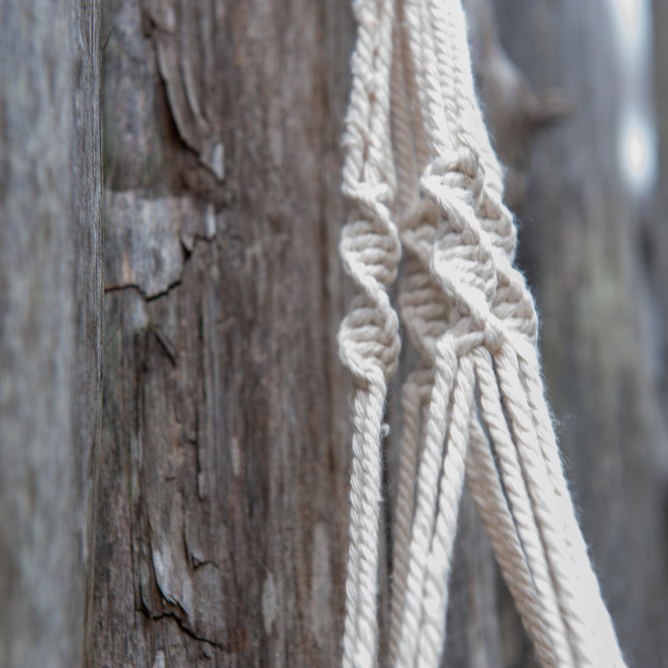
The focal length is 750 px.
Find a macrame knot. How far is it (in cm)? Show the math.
Position in the image: (462, 251)
Edge pixels: (449, 153), (477, 345)
Size in the image = √((477 − 449)² + (345 − 153)²) = 194 px
Actual size ≈ 5.5 cm
Distance from the camera = focal length × actual size / size in the image = 750 × 5.5 / 194 = 21.3 cm
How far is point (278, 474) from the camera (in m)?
0.26
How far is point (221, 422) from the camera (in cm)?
25.5
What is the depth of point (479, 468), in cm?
22.2
